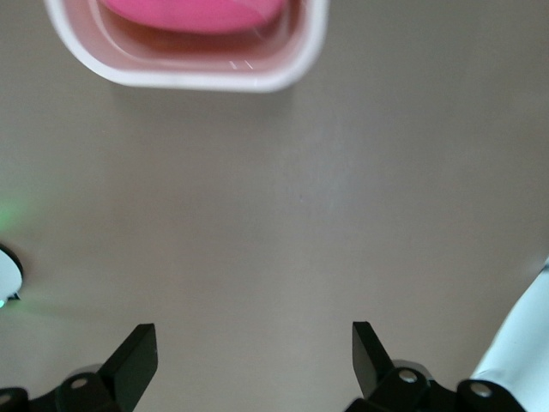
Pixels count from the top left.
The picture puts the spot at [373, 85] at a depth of 44.2 cm.
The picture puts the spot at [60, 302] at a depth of 67.4 cm.
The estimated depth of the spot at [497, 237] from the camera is 55.5 cm.
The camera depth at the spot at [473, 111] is 45.4 cm.
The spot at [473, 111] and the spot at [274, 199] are 31.0 cm apart.
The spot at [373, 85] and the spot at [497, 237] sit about 34.2 cm from each other.
